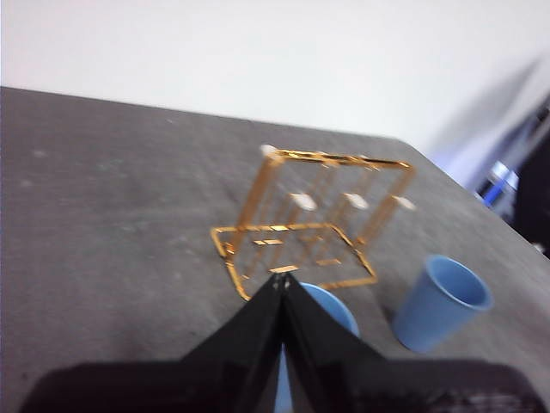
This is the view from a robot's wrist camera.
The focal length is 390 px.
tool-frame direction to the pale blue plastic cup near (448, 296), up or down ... down
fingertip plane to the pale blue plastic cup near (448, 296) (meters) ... 0.260
